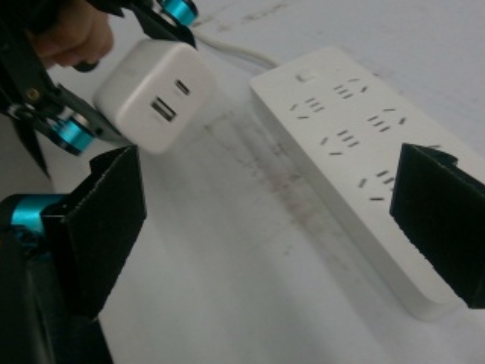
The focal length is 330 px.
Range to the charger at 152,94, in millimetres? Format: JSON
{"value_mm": 136}
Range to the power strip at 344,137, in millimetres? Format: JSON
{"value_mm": 225}
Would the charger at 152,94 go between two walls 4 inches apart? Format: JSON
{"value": true}
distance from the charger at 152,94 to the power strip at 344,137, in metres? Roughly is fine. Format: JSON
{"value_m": 0.14}
